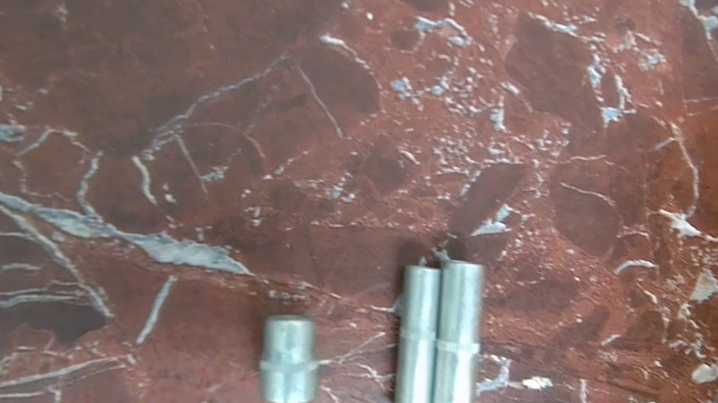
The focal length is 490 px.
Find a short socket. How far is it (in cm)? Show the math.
Pixel: (286, 361)
Edges: (261, 359), (316, 359)
Apparent size = 316 - 261 = 55 px
Actual size: about 1.6 cm
Distance from the camera = focal length * actual size / apparent size = 490 * 1.6 / 55 = 14.3 cm
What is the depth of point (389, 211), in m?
0.167
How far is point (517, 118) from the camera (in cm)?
17.6
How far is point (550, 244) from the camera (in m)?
0.179
